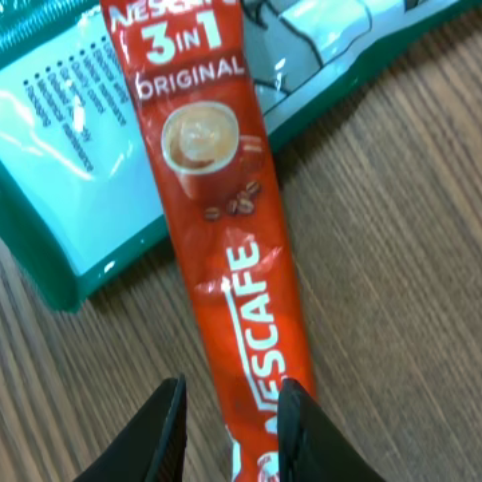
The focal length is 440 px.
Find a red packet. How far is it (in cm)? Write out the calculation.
Position in the image: (174, 35)
Endpoints: (175, 244), (283, 214)
Apparent size = √((283 − 175)² + (244 − 214)²) = 112 px
True size ≈ 2.7 cm
Distance = focal length × true size / apparent size = 440 × 2.7 / 112 = 10.6 cm
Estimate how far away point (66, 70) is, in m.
0.117
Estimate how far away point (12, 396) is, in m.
0.127
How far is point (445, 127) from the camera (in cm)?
11.9
